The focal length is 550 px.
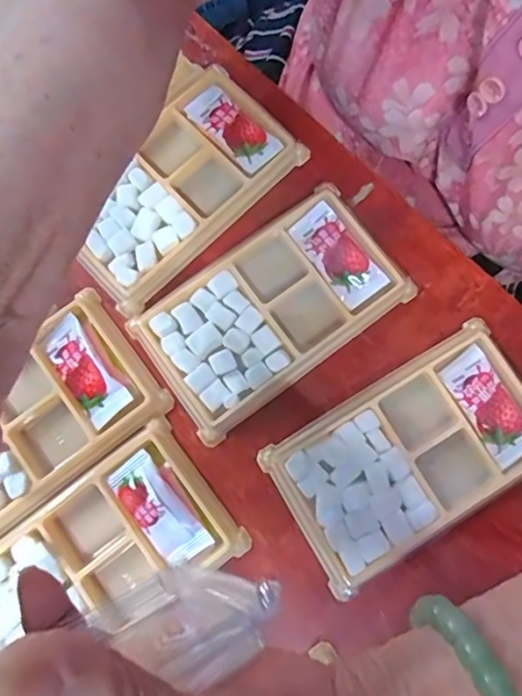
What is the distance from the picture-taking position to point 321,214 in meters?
0.298

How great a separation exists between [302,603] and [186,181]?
9.11 inches

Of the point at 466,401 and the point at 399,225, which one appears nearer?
the point at 466,401

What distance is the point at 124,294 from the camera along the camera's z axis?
293 mm

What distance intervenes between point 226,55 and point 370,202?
12.6 centimetres

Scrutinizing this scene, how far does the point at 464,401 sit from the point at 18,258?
0.218 m

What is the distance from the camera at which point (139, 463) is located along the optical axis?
0.914 ft

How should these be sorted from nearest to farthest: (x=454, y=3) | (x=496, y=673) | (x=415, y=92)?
(x=496, y=673) → (x=454, y=3) → (x=415, y=92)

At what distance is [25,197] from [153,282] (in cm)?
13.4

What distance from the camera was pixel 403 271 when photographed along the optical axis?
304mm

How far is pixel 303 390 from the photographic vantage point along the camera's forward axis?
29.8 centimetres

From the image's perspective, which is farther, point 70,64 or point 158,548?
point 158,548

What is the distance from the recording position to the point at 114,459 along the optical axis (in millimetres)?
284

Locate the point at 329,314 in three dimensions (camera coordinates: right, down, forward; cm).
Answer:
(3.7, -1.8, 30.0)

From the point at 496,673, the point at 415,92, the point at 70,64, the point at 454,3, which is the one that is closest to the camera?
the point at 496,673

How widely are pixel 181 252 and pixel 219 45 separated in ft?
0.437

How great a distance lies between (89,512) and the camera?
286mm

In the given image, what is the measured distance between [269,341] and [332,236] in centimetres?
6.6

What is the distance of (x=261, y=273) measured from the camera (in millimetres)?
302

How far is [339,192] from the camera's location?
0.309 meters

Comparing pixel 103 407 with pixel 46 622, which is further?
pixel 103 407

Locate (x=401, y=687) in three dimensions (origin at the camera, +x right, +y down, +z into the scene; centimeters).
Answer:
(3.9, 9.5, 16.0)

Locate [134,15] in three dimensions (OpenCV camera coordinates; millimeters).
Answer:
(-47, -124, 198)
